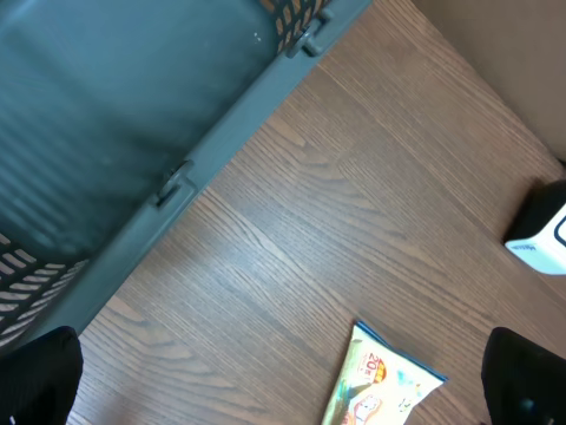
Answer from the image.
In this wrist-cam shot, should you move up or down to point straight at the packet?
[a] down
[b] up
a
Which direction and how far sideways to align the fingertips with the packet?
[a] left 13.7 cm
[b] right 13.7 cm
b
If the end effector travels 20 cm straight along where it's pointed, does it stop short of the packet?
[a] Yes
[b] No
a
